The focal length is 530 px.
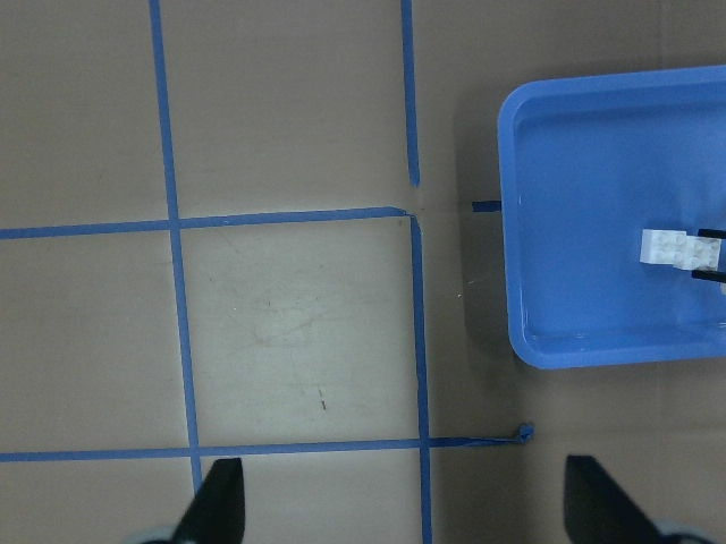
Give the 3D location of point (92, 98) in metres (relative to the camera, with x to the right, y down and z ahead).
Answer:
(-0.268, -0.173, 0.514)

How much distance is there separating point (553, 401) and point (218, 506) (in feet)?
1.564

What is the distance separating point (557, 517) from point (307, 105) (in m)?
0.491

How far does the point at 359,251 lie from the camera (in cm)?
52.4

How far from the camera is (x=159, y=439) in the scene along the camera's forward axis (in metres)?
0.552

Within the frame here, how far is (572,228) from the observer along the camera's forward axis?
0.515 metres

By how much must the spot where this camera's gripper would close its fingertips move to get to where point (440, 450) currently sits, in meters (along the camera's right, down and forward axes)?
(0.065, 0.125, 0.384)

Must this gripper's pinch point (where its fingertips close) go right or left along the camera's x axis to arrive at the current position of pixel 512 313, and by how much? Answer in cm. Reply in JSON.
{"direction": "right", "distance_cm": 12.5}

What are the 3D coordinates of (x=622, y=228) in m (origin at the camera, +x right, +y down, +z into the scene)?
(0.250, -0.045, 0.514)

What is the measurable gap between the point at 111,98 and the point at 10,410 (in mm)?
343

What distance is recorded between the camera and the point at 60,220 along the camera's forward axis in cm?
52.9

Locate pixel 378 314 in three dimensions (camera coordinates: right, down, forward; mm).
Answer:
(12, 41, 530)

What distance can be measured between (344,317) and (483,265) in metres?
0.149

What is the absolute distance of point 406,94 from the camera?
1.658 ft

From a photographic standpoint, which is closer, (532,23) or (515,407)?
(532,23)

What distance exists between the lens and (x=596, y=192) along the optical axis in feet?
1.675

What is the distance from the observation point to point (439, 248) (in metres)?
0.521

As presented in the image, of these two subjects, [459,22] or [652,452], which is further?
[652,452]

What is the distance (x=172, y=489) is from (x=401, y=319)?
0.993 feet

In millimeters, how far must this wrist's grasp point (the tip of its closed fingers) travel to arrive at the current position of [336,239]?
377

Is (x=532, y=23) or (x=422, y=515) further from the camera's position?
(x=422, y=515)

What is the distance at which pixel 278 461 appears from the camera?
0.551 meters

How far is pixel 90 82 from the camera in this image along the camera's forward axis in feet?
1.683

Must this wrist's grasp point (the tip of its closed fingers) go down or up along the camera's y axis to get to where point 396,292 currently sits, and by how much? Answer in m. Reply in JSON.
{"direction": "up", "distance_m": 0.039}
